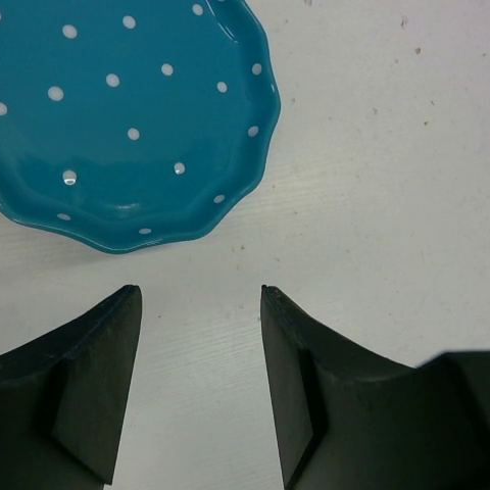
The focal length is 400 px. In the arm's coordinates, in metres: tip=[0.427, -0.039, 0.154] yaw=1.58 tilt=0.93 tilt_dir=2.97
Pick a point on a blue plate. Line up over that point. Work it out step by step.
Blue plate: pixel (113, 121)
Going straight down, the gripper lands at: (162, 277)
Gap right in the image ≈ -0.033 m
Gap up in the image ≈ 0.090 m
Image right, in the arm's axes = (cos(yaw), sin(yaw)) = (cos(1.58), sin(1.58)) = (-0.009, 1.000)
Image up, in the arm's axes = (-sin(yaw), cos(yaw)) = (-1.000, -0.009)
Move = gap right * image right + gap up * image up = -0.033 * (-0.009, 1.000) + 0.090 * (-1.000, -0.009) = (-0.090, -0.034) m
Target = tip + move = (0.427, -0.039) + (-0.090, -0.034) = (0.337, -0.073) m
Length of the move = sqrt((-0.090)^2 + (-0.034)^2) = 0.096 m
Lined up before moving (within 0.02 m)? 0.096 >= 0.02, so no
